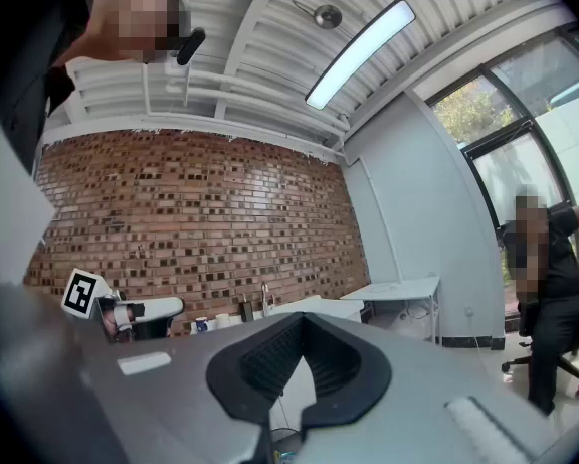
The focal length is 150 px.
Judging from the image, how far is the point at 287,152 from the point at 411,152?
A. 95.6 centimetres
B. 197.0 centimetres
C. 137.2 centimetres
D. 282.7 centimetres

C. 137.2 centimetres

What distance separates the point at 287,152 from the camera?
A. 170.4 centimetres
B. 93.5 centimetres

A. 170.4 centimetres

Which is further into the scene, the point at 295,148 or the point at 411,152?
A. the point at 295,148
B. the point at 411,152

A. the point at 295,148

What's the depth of the point at 220,255 in this frame?
A. 50.1 centimetres
B. 225.0 centimetres
C. 477.0 centimetres
D. 106.1 centimetres

D. 106.1 centimetres

Along the viewing direction, how far away is the point at 424,286?
A. 88.5 centimetres
B. 183.9 centimetres

A. 88.5 centimetres

